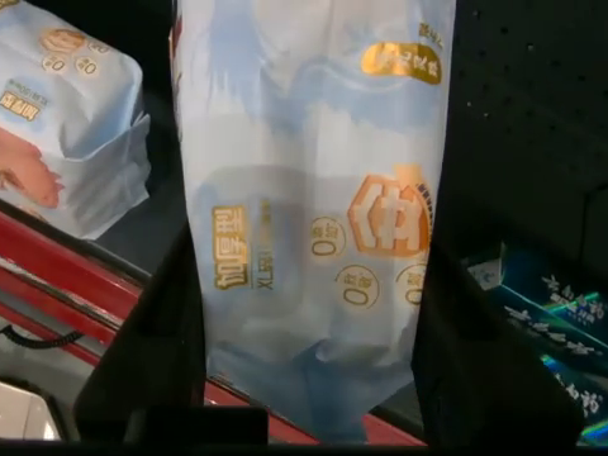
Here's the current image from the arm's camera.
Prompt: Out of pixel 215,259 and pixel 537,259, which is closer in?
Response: pixel 215,259

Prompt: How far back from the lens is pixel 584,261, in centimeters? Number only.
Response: 39.9

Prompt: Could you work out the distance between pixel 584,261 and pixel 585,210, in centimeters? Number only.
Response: 4.9

